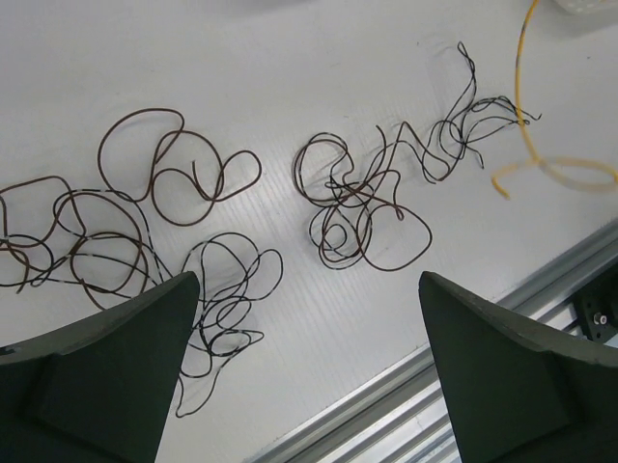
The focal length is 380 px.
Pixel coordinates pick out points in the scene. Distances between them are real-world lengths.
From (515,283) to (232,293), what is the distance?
0.958 ft

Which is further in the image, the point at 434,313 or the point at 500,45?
the point at 500,45

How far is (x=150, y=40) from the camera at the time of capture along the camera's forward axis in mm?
271

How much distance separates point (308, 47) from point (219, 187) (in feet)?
0.445

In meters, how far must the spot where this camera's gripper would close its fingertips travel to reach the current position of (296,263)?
0.169

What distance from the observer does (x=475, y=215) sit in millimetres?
371

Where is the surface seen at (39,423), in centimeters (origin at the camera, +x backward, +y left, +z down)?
(-6.5, 4.7, 3.2)

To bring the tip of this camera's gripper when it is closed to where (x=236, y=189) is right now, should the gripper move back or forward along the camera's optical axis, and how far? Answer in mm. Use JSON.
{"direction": "forward", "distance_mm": 149}

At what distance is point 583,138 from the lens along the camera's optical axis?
16.09 inches

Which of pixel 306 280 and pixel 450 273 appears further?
pixel 450 273

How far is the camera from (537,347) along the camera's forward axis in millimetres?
75

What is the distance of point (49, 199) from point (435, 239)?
0.316 m

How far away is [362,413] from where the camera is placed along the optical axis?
1.146 ft

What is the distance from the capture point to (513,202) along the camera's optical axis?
1.265 feet

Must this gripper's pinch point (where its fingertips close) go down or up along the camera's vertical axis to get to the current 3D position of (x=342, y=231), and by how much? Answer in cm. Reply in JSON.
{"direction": "up", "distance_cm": 2.2}

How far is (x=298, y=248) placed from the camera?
1.041ft

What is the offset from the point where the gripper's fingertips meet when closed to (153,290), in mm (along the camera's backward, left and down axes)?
(30, 48, 0)

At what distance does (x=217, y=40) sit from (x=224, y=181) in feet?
0.349

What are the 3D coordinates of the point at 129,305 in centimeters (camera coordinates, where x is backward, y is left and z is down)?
(-10.6, 5.1, 1.9)

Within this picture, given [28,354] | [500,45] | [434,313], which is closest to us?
[28,354]

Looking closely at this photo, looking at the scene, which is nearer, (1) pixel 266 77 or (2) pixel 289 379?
(1) pixel 266 77

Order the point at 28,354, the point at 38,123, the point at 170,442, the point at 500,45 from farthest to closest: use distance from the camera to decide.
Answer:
the point at 500,45 → the point at 170,442 → the point at 38,123 → the point at 28,354

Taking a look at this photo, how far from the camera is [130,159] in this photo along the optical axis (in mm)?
273

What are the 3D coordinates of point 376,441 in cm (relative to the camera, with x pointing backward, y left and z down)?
(-35.4, -6.1, 19.2)

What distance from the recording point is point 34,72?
0.825 feet

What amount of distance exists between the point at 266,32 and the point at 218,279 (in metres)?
0.198

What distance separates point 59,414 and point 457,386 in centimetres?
10.1
